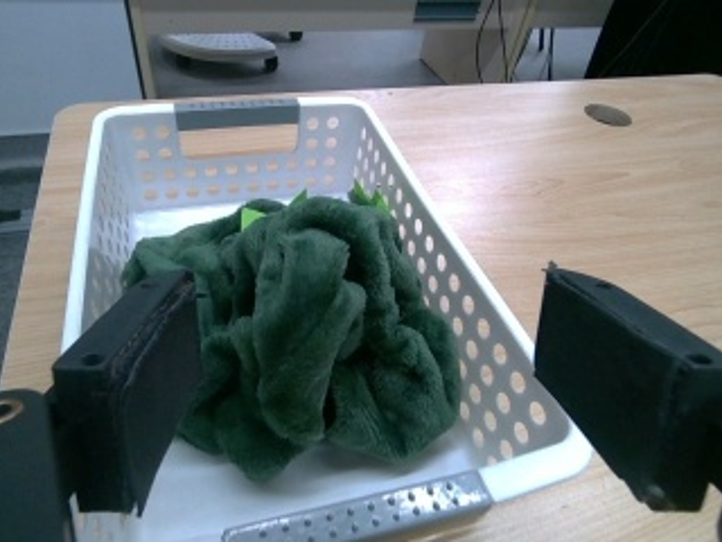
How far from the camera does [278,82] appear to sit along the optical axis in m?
1.775

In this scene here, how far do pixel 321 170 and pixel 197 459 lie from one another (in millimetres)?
214

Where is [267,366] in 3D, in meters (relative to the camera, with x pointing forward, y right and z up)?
(0.178, -0.035, -0.035)

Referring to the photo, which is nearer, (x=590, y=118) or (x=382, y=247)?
(x=382, y=247)

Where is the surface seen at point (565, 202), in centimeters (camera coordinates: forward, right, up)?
(41.3, 16.5, 5.6)

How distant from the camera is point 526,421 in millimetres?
199

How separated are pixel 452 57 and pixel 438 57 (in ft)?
0.348

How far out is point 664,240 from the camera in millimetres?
393

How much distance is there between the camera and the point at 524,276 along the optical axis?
0.341 metres

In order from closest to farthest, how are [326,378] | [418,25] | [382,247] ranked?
[326,378] < [382,247] < [418,25]

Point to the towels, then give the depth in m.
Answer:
[314, 292], 0.180 m

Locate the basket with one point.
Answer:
(111, 170)

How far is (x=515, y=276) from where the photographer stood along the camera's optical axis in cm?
33.9

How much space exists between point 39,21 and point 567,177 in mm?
1311

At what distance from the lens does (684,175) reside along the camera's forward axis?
470 millimetres

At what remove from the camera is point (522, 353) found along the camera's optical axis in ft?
0.650

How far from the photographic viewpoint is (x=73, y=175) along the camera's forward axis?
35.5cm

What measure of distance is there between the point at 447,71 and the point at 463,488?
6.493ft
